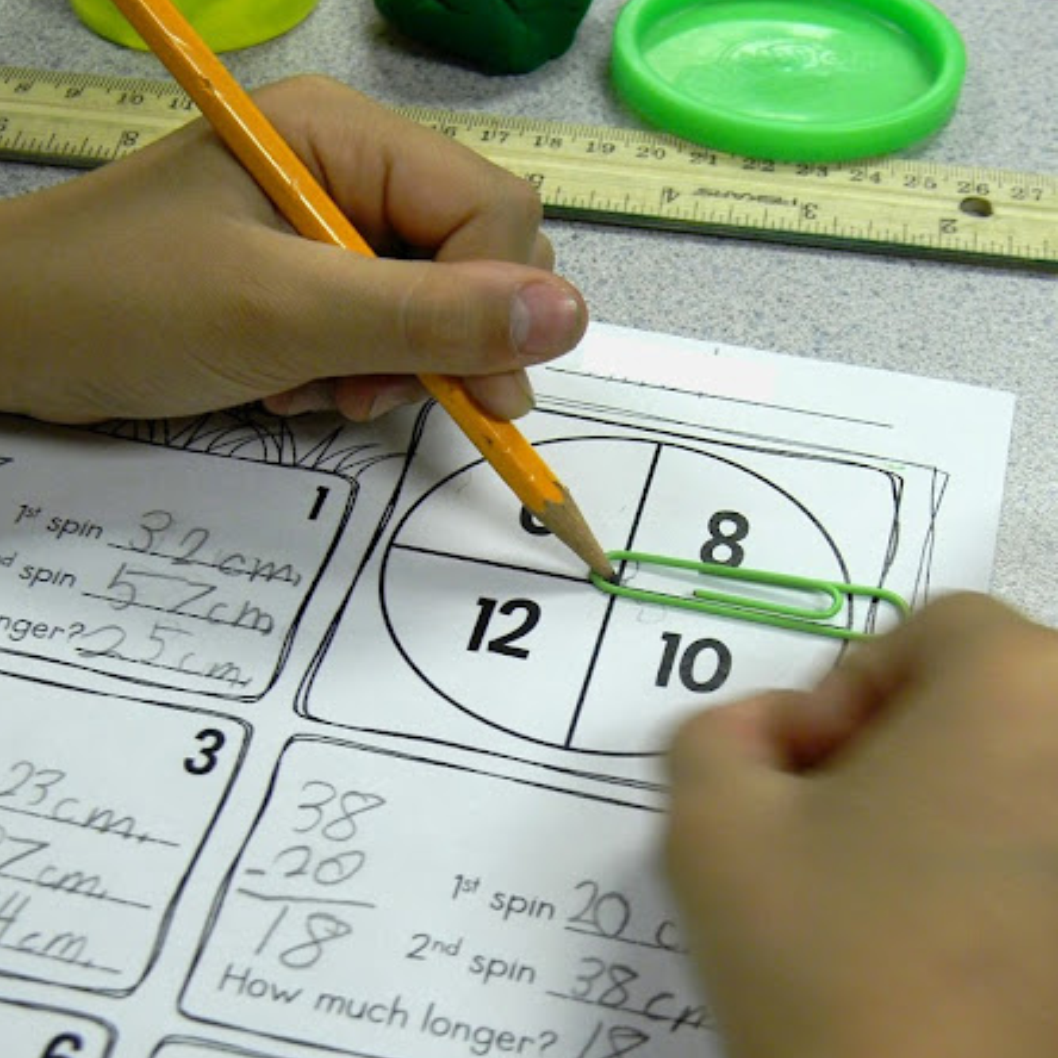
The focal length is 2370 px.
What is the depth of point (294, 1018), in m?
0.333
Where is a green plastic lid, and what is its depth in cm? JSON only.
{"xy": [787, 60], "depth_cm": 48.4}
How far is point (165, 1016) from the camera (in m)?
0.333
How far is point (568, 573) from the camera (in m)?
0.384
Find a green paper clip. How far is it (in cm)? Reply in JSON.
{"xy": [749, 601], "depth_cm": 38.0}
